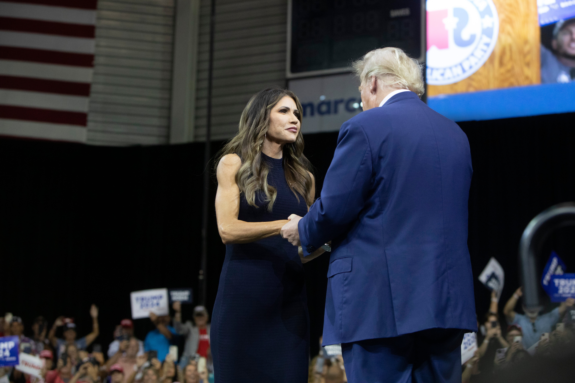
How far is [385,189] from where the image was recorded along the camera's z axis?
4.42 ft

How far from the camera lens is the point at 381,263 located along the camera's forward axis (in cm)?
132

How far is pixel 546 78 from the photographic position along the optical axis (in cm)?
557

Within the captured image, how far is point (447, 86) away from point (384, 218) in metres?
4.93

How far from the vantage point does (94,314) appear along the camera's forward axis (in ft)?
24.6

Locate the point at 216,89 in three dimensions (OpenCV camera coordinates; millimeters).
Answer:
(-1126, -1620, 9102)

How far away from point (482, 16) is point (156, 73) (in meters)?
5.44

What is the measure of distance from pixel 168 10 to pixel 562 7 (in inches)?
242

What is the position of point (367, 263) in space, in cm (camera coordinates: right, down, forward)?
(18, 17, 133)

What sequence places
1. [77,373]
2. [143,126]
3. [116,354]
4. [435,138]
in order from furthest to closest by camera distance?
[143,126] > [116,354] > [77,373] > [435,138]

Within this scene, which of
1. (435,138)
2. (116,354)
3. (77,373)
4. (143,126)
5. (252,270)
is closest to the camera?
(435,138)

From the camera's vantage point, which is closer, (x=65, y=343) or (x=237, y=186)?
(x=237, y=186)

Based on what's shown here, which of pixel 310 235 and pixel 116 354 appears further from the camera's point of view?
pixel 116 354

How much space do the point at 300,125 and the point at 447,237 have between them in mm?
767

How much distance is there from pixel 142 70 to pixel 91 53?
0.81m

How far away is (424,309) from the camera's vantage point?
1279mm

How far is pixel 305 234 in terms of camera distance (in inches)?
57.6

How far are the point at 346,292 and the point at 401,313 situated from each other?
0.44 feet

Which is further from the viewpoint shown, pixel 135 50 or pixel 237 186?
pixel 135 50

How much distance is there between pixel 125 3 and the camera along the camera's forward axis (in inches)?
364

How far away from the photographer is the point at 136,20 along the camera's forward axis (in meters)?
9.31

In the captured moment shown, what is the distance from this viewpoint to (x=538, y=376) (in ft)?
14.1

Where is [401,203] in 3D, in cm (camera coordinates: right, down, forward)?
(26, 3, 133)
